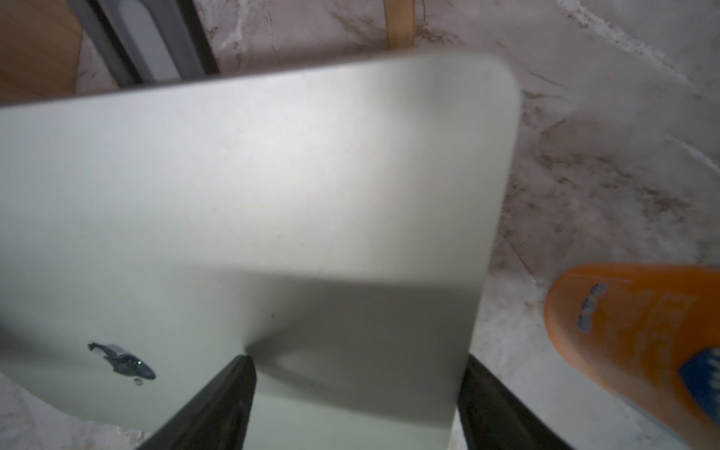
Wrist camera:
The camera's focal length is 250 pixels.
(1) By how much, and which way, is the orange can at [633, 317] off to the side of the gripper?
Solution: right by 11.0 cm
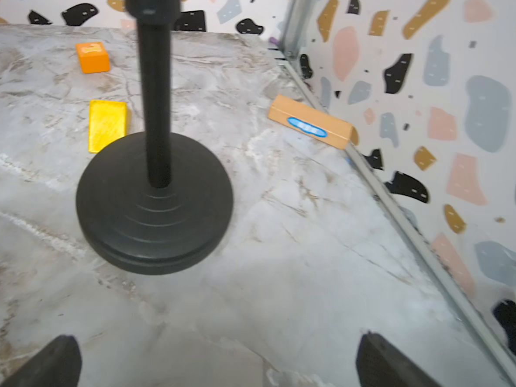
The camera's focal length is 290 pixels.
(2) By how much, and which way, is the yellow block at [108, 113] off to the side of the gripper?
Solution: left by 9.6 cm
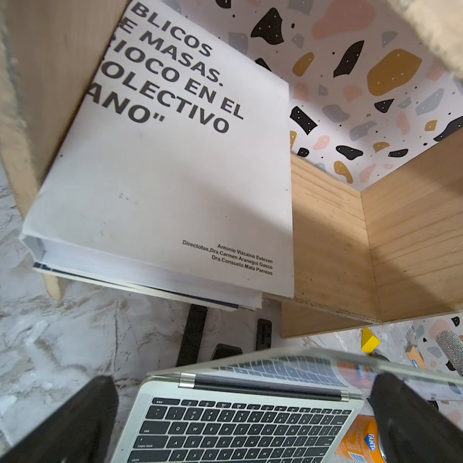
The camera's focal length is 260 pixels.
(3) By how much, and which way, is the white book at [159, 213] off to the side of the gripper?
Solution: left by 5.0 cm
